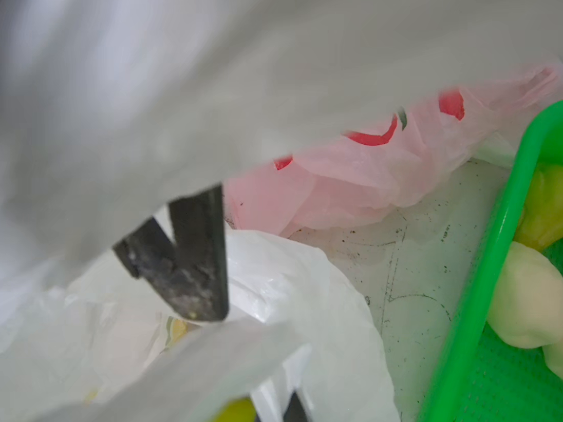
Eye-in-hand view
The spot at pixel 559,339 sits 28.8 cm from the camera.
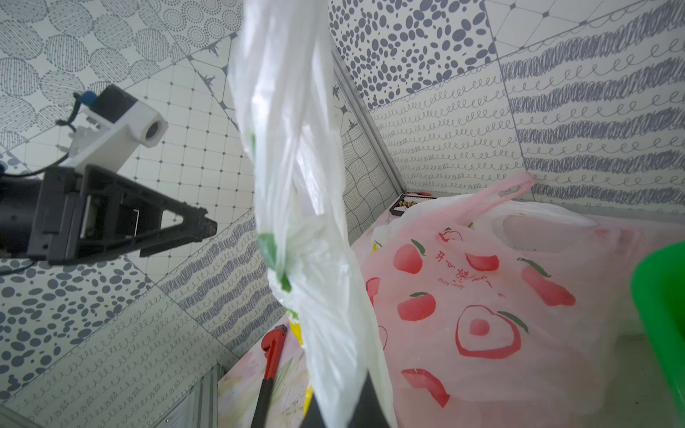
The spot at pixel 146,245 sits 18.1 cm from the camera.
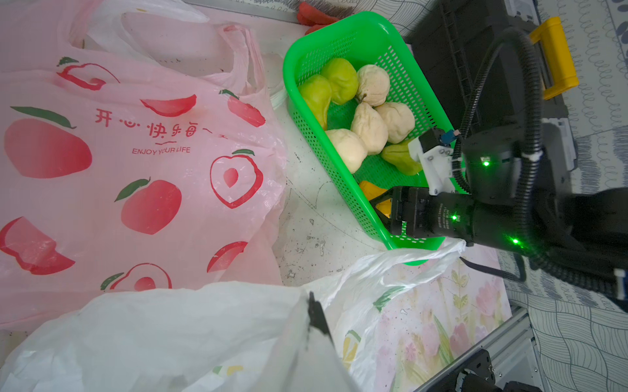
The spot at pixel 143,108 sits 24.7 cm from the camera.
